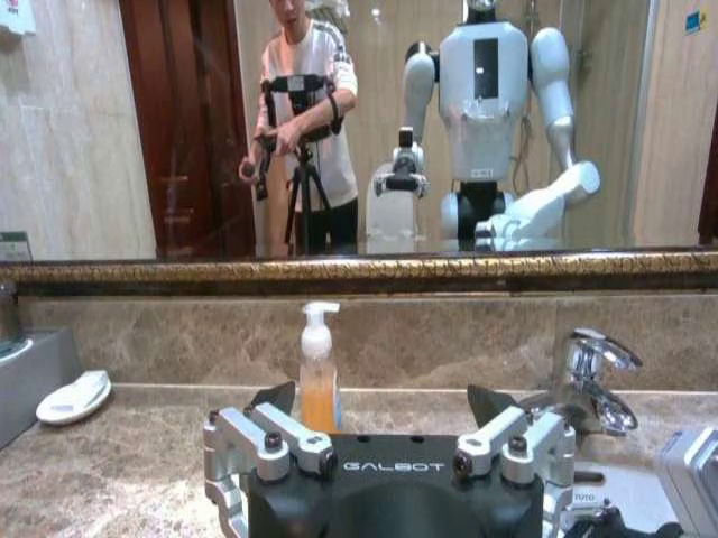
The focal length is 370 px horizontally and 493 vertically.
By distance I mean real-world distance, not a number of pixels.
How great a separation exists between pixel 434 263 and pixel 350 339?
0.17 meters

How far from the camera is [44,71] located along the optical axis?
945 mm

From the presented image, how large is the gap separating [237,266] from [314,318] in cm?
15.2

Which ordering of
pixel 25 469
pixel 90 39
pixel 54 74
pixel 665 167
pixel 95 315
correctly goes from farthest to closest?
pixel 665 167 > pixel 90 39 > pixel 54 74 > pixel 95 315 > pixel 25 469

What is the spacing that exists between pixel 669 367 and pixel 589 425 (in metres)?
0.18

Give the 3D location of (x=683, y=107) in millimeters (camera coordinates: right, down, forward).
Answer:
(1439, -556, 1635)

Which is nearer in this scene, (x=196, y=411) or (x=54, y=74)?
(x=196, y=411)

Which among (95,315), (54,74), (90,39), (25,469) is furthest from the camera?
(90,39)

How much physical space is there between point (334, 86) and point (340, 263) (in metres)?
0.76

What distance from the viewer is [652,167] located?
5.726 ft

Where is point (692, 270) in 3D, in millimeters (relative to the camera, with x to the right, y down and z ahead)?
(479, -1, 529)

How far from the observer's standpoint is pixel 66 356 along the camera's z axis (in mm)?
633

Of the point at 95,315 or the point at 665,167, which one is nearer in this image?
the point at 95,315

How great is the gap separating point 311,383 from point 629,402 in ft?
1.61

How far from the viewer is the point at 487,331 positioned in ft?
1.92

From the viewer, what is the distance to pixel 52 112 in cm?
96.9

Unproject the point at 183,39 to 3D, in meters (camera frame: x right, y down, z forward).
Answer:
(-0.898, -0.868, 1.808)

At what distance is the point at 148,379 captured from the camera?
0.65 m

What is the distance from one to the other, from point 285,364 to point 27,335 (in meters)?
0.43

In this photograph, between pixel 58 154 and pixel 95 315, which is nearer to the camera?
pixel 95 315

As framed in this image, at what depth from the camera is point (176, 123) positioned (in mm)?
1883

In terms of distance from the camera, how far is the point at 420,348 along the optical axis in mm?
601

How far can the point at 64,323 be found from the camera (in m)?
0.63
